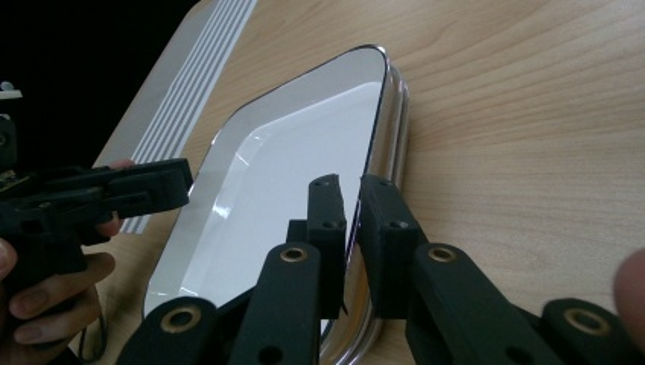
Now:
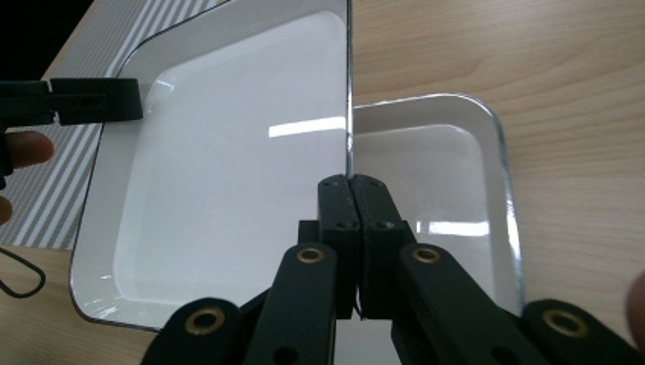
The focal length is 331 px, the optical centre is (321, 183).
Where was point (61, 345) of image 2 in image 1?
[103, 305]
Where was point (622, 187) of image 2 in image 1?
[564, 148]
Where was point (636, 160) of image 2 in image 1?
[587, 115]
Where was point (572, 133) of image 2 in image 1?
[522, 91]
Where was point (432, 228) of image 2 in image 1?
hidden
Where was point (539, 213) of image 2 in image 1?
[468, 183]
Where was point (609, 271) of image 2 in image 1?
[528, 245]
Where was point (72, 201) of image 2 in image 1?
hidden
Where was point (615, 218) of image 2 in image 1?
[548, 184]
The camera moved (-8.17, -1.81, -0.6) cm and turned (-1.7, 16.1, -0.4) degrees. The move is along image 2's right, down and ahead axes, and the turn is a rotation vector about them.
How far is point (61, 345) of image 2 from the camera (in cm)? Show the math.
Match in image 1: (103, 305)
Lens distortion: small
Corrected for the turn = (103, 305) rotated by (1.7, -16.1, 0.4) degrees = (-63, 324)
Shift in x = -63 - 61 = -124 px
Pixels from centre = -63 - 321 = -384 px
Depth = (focal length · move right - pixels from centre · move ahead) / shift = (331 · (-8.17) - (-384) · (-0.6)) / (-124) = (-2704.27 - 230.4) / (-124) = -2934.67 / (-124) = 23.7 cm
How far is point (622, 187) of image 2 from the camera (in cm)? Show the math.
Match in image 1: (564, 148)
Lens distortion: small
Corrected for the turn = (564, 148) rotated by (1.7, -16.1, 0.4) degrees = (443, 145)
Shift in x = 443 - 622 = -179 px
Pixels from centre = 443 - 321 = 122 px
Depth = (focal length · move right - pixels from centre · move ahead) / shift = (331 · (-8.17) - 122 · (-0.6)) / (-179) = (-2704.27 - (-73.2)) / (-179) = -2631.07 / (-179) = 14.7 cm
